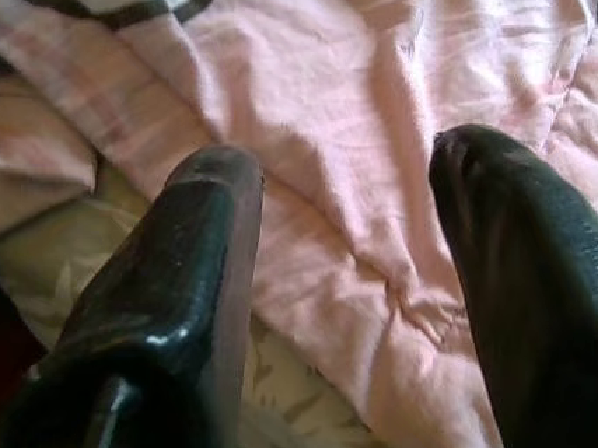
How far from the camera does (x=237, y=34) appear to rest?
1.033 ft

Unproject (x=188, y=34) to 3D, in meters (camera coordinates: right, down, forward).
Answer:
(-0.060, -0.102, 0.307)

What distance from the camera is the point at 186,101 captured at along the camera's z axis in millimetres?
301

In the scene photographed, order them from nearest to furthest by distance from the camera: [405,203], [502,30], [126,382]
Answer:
[126,382] → [405,203] → [502,30]

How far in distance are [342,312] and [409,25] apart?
18.9 centimetres

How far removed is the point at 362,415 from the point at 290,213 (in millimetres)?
99

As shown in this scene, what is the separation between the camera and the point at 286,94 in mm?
300

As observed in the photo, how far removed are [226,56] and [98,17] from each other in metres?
0.068

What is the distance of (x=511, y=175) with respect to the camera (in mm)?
74

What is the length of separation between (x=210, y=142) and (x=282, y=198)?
0.170 feet

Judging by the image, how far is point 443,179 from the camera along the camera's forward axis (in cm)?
9.8

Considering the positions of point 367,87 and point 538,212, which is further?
point 367,87

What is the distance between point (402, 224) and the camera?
0.856 feet

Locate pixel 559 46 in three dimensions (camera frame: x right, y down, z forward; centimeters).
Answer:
(15.7, -10.8, 32.7)

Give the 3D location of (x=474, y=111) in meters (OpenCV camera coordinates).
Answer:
(0.096, -0.062, 0.301)

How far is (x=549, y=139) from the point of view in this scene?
28.9 centimetres

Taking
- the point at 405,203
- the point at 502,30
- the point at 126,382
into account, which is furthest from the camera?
the point at 502,30

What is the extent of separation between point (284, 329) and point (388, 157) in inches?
3.98

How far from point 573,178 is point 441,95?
0.276 ft

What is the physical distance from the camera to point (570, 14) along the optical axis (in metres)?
0.342

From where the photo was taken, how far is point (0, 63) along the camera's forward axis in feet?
1.057

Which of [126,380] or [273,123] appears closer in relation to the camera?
[126,380]

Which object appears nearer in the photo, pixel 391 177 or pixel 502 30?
pixel 391 177
